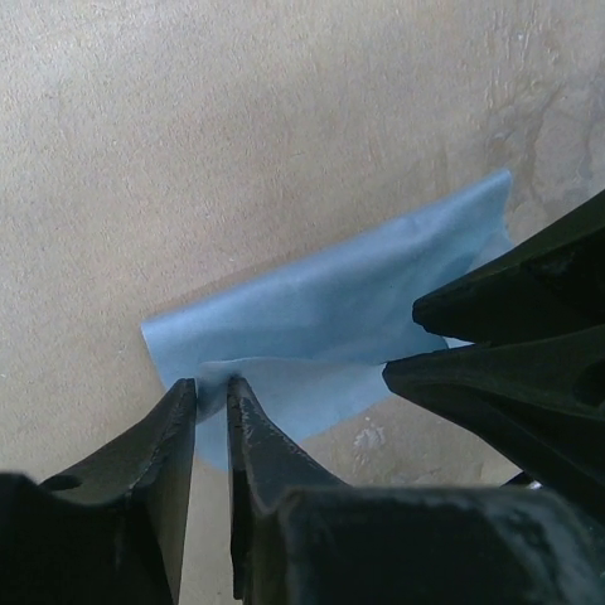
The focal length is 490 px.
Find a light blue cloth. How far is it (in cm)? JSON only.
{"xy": [311, 330], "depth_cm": 16.7}
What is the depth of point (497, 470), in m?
0.200
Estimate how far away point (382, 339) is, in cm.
17.6
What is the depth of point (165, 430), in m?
0.099
